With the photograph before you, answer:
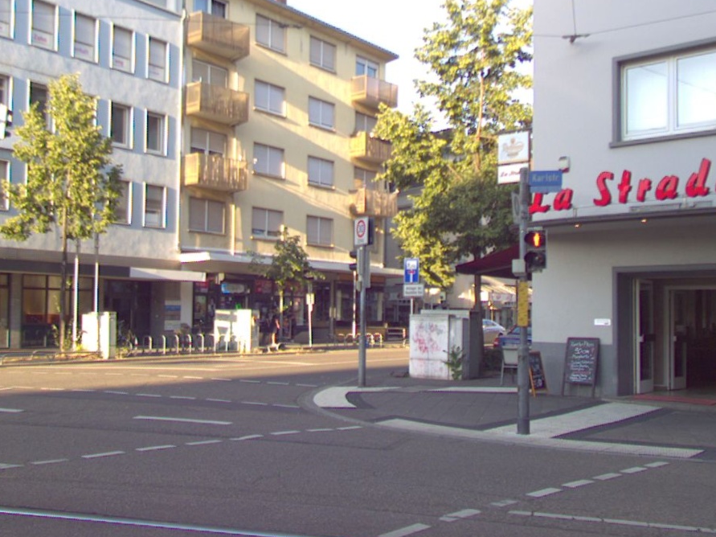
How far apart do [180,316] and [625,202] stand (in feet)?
77.9

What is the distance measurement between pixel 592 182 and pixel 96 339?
56.5 feet

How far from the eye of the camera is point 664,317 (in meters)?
17.1

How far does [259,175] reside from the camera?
38741 mm

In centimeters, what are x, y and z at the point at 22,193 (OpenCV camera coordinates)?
(-1106, -241, 2560)

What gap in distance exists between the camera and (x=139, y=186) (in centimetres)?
3273

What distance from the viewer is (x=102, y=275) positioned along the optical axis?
29289 millimetres

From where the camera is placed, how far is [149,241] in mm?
33123

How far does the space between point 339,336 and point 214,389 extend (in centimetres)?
2594

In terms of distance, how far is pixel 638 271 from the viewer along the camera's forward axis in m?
15.3

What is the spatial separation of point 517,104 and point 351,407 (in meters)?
11.3

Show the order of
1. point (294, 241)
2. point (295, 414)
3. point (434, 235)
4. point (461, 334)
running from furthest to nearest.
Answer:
point (294, 241) > point (434, 235) > point (461, 334) > point (295, 414)

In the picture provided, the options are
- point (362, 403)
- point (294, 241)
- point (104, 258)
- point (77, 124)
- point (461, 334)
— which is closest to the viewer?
point (362, 403)

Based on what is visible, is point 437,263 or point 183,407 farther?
point 437,263

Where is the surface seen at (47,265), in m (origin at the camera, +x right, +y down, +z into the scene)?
(-11.68, -0.10, 29.22)

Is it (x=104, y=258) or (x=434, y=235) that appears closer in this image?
(x=434, y=235)

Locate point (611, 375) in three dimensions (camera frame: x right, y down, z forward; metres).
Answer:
(4.74, 1.98, 15.58)

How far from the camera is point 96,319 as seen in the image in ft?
86.1

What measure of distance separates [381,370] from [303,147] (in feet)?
65.0

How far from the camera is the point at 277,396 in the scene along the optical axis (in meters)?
15.9

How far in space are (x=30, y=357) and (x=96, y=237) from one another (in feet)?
15.9

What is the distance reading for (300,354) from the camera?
3323 cm

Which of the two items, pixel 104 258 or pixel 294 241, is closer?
pixel 104 258
